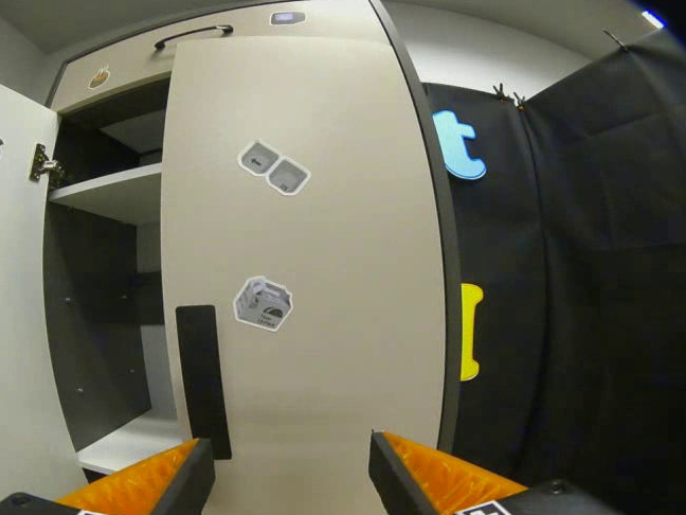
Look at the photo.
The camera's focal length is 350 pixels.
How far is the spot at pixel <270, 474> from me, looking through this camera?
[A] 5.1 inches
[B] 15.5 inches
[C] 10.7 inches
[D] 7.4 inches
C
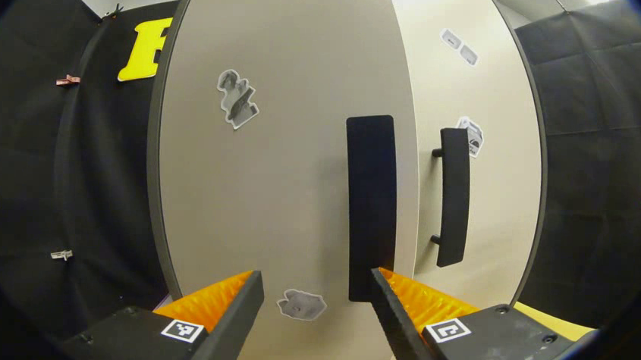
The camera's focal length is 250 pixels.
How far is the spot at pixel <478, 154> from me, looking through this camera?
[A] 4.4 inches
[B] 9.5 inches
B
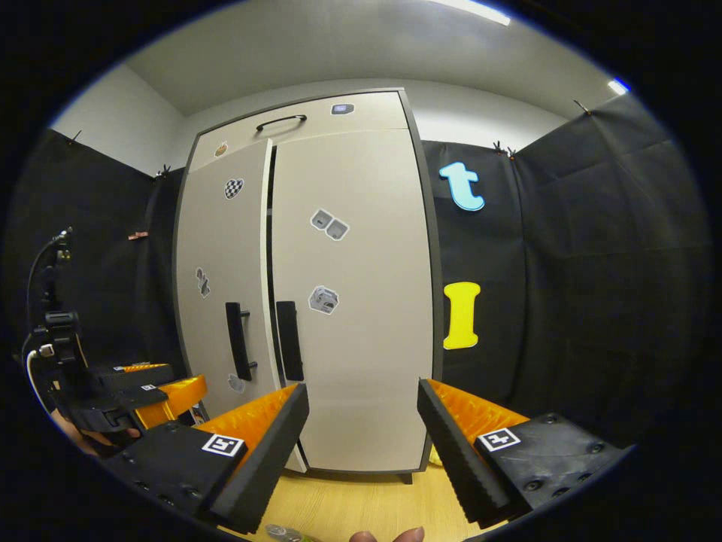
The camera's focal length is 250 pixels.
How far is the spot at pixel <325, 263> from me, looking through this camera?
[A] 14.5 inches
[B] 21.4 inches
A
